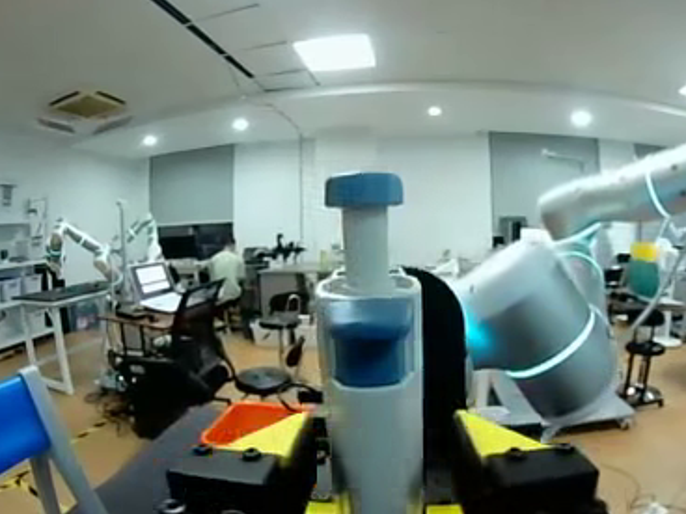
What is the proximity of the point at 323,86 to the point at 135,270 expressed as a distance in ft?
8.575

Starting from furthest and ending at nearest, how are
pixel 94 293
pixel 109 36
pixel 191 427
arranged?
pixel 94 293, pixel 109 36, pixel 191 427

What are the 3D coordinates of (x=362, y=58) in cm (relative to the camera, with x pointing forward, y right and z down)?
(302.7, 13.4, -167.0)

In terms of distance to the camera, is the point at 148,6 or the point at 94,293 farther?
the point at 94,293

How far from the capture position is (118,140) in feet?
15.253

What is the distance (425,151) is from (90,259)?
4.853 m

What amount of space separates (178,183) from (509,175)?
16.140 ft

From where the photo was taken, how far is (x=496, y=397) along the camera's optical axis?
2266mm

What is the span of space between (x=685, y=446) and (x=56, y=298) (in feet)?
13.912

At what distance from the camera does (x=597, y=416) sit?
5.848ft

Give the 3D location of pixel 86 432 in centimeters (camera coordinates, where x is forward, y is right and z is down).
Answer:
(190.8, -163.1, 106.6)

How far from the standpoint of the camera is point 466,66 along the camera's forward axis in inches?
125.41

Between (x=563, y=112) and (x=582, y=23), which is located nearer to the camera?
(x=582, y=23)

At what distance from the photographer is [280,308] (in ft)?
8.840

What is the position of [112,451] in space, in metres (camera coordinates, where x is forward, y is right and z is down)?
(1.761, -1.331, 1.073)

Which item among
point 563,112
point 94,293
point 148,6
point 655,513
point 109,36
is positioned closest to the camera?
point 655,513

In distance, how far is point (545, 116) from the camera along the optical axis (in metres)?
4.113

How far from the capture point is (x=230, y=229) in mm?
5642

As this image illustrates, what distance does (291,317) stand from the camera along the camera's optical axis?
273.5cm

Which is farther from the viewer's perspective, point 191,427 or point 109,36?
point 109,36

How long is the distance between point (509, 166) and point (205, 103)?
13.127 feet

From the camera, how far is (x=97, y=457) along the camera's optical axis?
1673 mm

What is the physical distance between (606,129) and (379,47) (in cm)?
354.9
